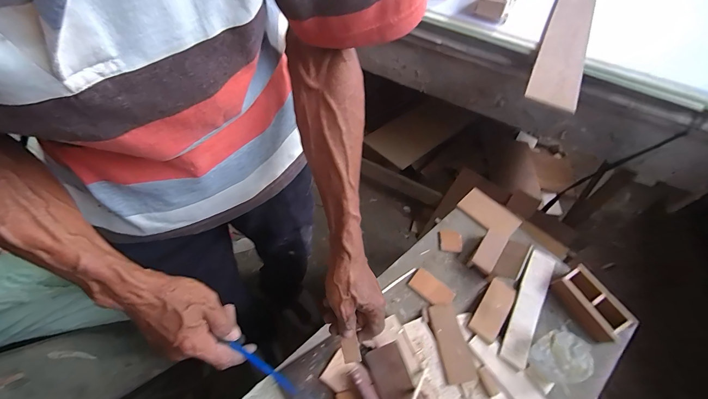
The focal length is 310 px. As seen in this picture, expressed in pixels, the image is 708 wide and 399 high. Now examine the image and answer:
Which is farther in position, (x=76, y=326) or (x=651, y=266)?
(x=651, y=266)

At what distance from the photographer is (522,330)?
0.500m

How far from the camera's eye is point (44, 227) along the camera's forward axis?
0.908 ft

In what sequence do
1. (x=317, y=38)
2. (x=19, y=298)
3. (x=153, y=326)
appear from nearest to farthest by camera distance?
(x=317, y=38)
(x=153, y=326)
(x=19, y=298)

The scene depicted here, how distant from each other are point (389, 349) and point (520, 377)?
0.665ft

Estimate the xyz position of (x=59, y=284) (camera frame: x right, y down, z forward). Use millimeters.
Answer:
(-558, 160, 594)

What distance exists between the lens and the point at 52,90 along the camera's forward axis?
0.551 ft

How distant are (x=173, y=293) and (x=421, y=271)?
1.256ft

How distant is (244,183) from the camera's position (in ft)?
1.324

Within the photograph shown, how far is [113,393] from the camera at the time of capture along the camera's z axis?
62.1 cm

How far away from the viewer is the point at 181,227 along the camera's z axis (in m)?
0.403

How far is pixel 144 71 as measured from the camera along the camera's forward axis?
18.6 centimetres

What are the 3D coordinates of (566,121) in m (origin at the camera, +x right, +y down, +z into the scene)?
(0.467, -0.172, 0.691)

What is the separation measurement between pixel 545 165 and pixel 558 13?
2.874 ft

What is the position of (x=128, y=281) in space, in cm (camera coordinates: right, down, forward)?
(-22.0, 8.0, 30.7)

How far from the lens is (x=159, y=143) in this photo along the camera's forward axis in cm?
24.5

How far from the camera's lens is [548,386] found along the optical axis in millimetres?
463

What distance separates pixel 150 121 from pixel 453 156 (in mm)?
1314

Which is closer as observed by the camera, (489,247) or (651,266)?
(489,247)

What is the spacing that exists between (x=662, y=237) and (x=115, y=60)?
1.685 metres

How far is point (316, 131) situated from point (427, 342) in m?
0.359

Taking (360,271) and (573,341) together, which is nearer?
(360,271)

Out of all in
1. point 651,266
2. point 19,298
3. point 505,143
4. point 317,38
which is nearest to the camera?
point 317,38
